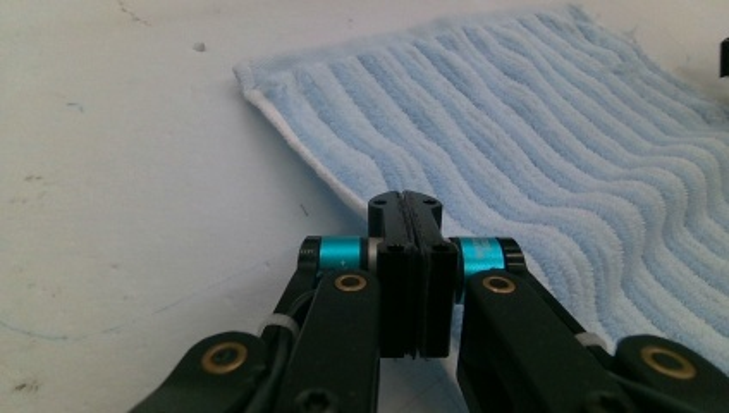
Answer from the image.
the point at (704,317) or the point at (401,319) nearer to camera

the point at (401,319)

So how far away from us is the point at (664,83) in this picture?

0.242 metres

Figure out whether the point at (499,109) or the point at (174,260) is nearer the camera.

the point at (174,260)

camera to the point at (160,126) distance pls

0.144 metres

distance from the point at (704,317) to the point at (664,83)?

0.183 metres

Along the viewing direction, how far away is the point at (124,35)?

0.171 metres

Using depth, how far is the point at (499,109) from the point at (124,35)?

0.183 metres

